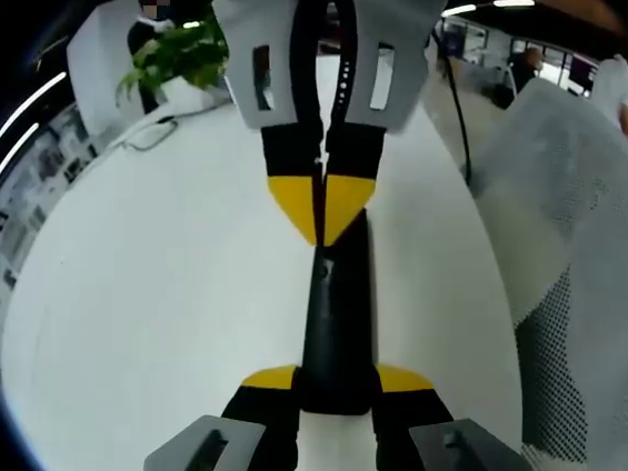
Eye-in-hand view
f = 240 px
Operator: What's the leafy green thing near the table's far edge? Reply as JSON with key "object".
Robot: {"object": "plant"}
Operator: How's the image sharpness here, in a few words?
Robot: Soft and somewhat blurry
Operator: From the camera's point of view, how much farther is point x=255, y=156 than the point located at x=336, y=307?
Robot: Point x=255, y=156 is farther by 159 millimeters.
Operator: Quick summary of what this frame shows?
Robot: Two grippers with yellow-tipped fingers are at either end of a long black object over a white table, with a plant and an indoor space in the background.
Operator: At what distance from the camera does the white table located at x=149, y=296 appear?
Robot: Roughly 164 millimeters.
